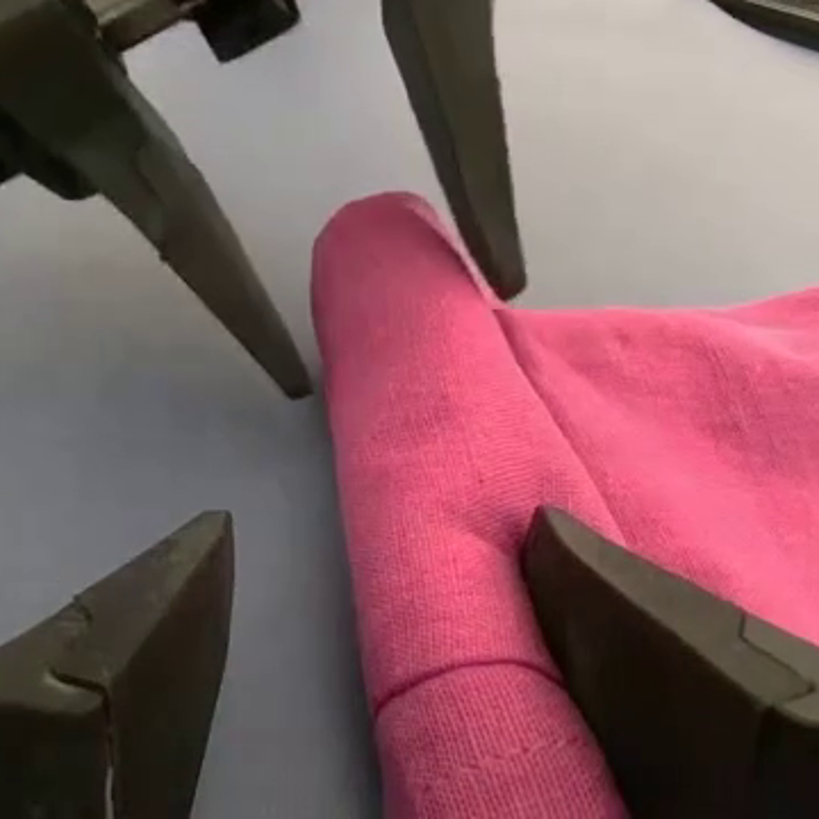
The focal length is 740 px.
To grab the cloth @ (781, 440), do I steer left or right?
right
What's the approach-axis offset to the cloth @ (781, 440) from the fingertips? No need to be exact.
0.04 m
